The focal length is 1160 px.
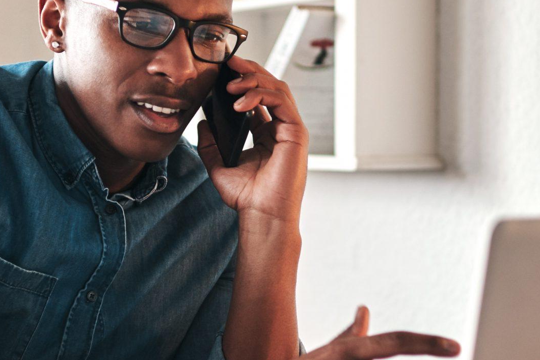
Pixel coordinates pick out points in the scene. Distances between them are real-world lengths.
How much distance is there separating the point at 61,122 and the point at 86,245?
0.14m

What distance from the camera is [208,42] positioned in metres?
1.36

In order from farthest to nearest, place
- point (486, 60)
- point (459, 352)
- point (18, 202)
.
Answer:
1. point (486, 60)
2. point (18, 202)
3. point (459, 352)

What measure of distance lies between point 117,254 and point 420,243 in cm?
86

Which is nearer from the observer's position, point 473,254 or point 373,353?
point 373,353

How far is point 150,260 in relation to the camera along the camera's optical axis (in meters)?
1.37

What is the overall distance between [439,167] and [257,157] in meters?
0.59

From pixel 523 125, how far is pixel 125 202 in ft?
2.62

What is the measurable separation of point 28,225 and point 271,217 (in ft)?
1.02

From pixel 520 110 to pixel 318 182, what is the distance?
1.66 feet

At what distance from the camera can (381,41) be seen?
1.97 metres

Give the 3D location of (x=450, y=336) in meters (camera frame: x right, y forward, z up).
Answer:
(0.32, 2.03, -0.28)

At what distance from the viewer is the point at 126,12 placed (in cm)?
130

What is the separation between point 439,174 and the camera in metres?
2.02

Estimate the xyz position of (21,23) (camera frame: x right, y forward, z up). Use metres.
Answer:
(-0.63, 2.99, 0.40)

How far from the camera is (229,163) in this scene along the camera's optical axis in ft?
4.93

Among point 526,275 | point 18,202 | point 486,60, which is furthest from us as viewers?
point 486,60

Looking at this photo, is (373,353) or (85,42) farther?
(85,42)

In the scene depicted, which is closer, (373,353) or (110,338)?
(373,353)

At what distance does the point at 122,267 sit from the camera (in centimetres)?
133

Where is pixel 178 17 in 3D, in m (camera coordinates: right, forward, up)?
(-0.10, 1.31, 0.18)

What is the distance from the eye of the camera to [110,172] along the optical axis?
1407 mm

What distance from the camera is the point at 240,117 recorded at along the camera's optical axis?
150 cm
